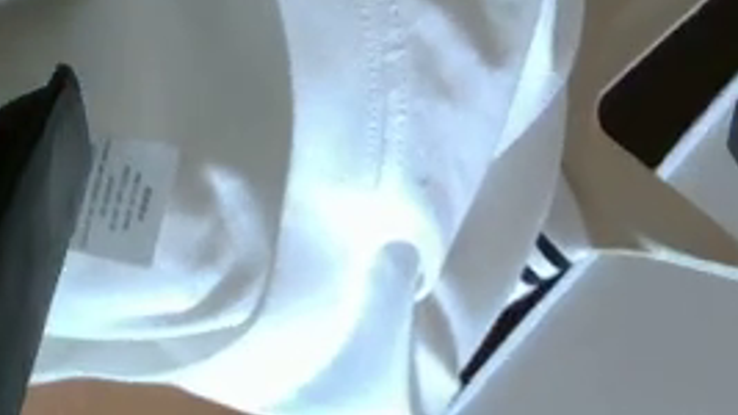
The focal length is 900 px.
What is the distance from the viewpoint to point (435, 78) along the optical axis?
20.8cm

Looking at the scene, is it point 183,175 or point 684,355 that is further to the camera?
point 684,355

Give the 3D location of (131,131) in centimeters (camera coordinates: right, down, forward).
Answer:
(-5.1, -1.6, 19.1)

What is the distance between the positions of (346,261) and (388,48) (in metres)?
0.057

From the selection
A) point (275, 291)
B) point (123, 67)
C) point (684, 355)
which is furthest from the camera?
point (684, 355)

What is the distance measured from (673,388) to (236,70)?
64.4 cm

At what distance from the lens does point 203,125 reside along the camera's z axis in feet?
0.652

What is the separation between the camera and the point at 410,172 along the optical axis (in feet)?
0.717

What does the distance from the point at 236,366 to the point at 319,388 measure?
28mm

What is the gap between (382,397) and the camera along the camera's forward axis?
254 mm

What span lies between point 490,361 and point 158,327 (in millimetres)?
668

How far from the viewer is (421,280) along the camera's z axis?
0.241 meters

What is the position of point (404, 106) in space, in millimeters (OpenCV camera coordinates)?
(9, -24, 208)

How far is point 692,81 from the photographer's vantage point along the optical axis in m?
0.798

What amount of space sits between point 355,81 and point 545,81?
0.067m

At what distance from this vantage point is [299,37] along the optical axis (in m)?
0.196

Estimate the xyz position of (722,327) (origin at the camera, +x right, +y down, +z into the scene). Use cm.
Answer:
(28.5, 9.6, 73.7)

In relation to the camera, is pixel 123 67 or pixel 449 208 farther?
pixel 449 208

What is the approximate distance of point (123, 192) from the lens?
0.639 ft

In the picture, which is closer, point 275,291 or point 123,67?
point 123,67

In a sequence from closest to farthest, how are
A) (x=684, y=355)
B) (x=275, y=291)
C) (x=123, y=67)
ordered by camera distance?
(x=123, y=67), (x=275, y=291), (x=684, y=355)

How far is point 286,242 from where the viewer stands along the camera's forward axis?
0.218 m

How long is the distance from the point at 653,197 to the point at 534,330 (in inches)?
22.87
